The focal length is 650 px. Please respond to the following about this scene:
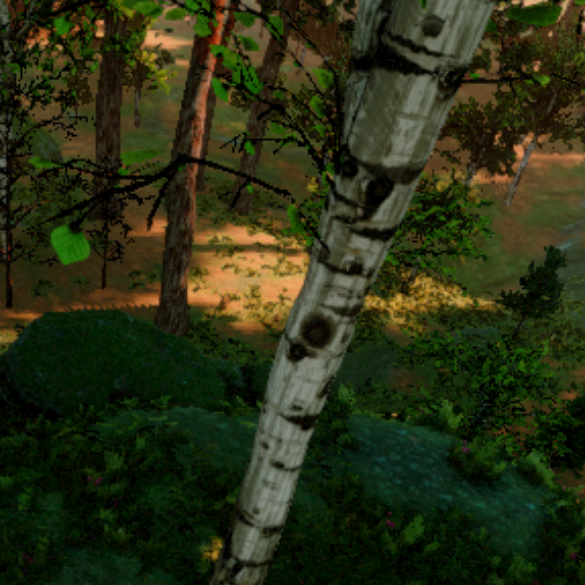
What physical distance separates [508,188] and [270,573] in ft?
139

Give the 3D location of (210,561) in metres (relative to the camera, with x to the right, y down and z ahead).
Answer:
(-0.81, 2.71, 6.18)

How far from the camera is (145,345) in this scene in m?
11.6

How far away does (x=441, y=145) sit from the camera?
51.9 metres

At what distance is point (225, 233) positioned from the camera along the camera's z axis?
102ft

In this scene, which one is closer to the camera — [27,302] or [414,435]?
[414,435]

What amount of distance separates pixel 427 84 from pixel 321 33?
55.8 meters

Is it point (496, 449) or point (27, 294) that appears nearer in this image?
point (496, 449)

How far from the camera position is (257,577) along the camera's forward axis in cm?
507

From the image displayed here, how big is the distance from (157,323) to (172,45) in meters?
47.4

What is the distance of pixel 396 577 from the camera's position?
6.72m

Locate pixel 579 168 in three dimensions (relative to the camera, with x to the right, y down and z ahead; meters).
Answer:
(19.04, -7.70, 51.92)

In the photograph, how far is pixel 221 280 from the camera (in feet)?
90.0

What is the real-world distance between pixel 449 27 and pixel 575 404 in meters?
18.0

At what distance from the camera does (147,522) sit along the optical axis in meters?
6.42

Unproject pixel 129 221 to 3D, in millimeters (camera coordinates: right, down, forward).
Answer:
(-7712, -3160, 30685)

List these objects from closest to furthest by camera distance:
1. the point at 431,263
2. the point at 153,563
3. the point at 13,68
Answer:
the point at 153,563 → the point at 13,68 → the point at 431,263

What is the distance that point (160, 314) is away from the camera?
23.8 meters

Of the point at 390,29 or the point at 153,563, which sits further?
the point at 153,563

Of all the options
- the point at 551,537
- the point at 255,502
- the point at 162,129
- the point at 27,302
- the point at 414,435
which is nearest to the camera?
the point at 255,502

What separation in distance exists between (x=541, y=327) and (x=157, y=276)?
641 inches

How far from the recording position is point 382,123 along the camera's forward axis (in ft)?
11.1

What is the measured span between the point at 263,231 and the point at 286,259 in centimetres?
296
